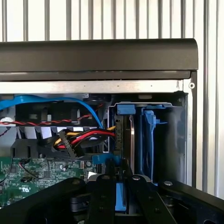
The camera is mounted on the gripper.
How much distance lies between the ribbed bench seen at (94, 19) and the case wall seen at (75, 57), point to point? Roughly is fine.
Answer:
0.21 metres
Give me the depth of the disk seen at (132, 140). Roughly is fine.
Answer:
0.18 metres
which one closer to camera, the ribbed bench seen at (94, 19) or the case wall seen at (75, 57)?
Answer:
the case wall
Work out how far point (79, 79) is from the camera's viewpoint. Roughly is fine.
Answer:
0.16 metres
